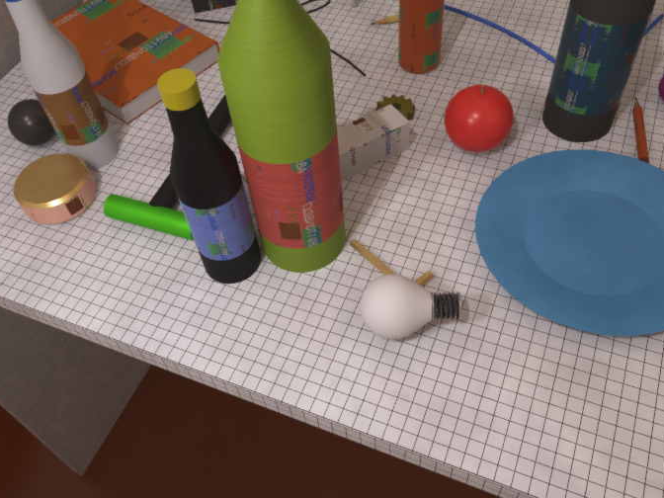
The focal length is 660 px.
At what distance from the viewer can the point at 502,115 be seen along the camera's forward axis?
70.4 centimetres

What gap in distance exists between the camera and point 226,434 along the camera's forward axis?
1.418 m

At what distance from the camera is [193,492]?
134.6cm

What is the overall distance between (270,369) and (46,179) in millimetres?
345

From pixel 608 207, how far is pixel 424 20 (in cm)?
30.0

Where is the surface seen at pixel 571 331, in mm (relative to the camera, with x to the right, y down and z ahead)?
(217, 75, 607)

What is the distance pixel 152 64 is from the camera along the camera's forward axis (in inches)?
33.52

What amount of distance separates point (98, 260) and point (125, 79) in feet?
0.888

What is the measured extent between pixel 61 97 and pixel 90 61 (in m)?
0.196

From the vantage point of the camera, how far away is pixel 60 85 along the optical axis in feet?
2.242

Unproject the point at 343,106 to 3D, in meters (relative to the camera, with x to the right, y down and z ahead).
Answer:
(0.014, -0.177, 0.817)

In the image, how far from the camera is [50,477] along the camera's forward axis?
138.3 cm

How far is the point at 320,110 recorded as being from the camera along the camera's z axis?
519 mm

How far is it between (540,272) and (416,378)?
0.166m

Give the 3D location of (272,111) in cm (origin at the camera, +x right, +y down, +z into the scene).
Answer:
(-4.5, -10.5, 49.9)

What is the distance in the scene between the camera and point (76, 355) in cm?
125.0

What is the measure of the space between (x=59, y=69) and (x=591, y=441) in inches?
24.14

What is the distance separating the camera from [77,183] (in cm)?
71.8

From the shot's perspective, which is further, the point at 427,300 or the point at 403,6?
the point at 403,6
